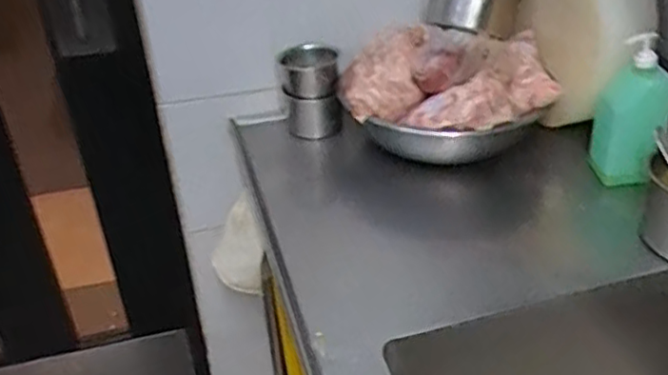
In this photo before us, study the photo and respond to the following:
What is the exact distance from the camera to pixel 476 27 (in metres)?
1.169

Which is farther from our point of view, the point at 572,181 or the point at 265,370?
the point at 265,370

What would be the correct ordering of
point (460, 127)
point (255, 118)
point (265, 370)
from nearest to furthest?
point (460, 127), point (255, 118), point (265, 370)

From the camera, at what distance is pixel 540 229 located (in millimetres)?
1055

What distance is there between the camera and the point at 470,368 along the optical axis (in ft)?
3.159

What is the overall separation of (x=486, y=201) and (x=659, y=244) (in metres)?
0.289

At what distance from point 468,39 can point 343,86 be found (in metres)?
0.224

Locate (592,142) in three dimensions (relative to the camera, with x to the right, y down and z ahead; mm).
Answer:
(418, -73, 1061)

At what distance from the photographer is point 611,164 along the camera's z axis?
1031mm

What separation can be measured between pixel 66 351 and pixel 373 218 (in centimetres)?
90.4

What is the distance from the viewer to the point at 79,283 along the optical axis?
2.439m

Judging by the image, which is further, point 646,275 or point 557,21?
point 557,21

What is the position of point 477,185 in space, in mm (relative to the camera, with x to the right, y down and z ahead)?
(248, -4, 1136)

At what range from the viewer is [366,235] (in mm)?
1099

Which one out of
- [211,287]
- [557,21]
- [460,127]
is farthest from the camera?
[211,287]

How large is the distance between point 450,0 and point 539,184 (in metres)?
0.367

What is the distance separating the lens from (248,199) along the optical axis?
1.234m

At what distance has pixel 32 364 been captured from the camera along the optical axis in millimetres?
1542

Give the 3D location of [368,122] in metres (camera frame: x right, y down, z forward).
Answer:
(0.057, -0.108, 1.086)

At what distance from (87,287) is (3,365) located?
0.902 meters

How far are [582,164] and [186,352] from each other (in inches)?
41.91

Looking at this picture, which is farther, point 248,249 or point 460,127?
point 248,249

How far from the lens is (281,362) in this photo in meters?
1.709
